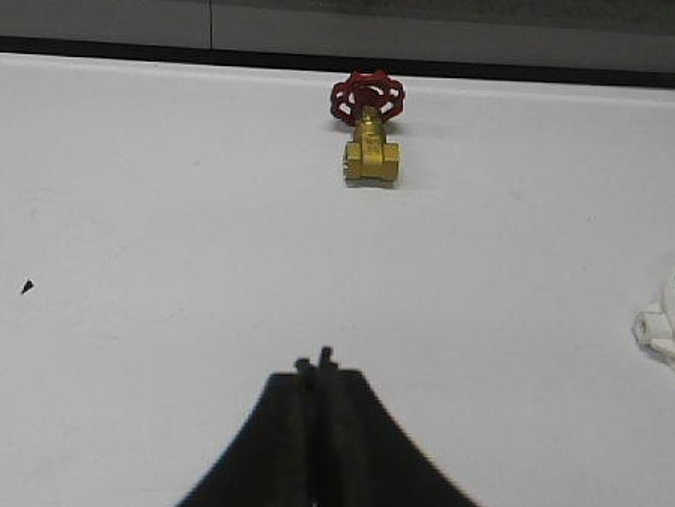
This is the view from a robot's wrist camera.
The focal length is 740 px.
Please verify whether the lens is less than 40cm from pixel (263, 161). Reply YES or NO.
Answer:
NO
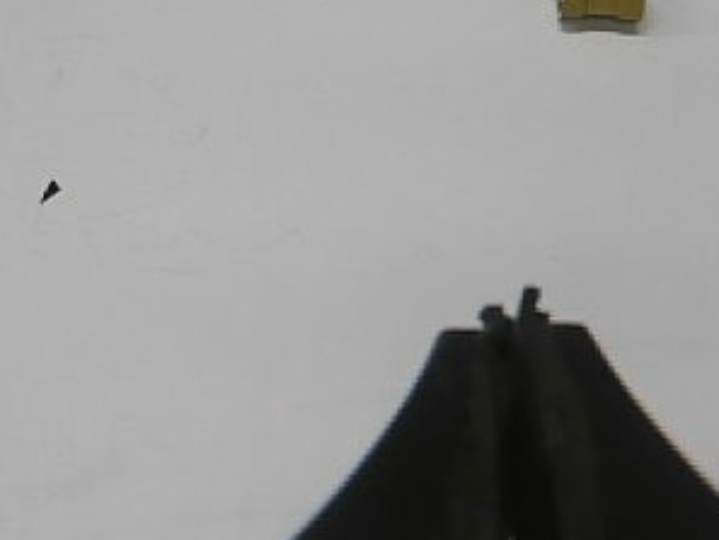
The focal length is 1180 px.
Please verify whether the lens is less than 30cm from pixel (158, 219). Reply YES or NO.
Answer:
NO
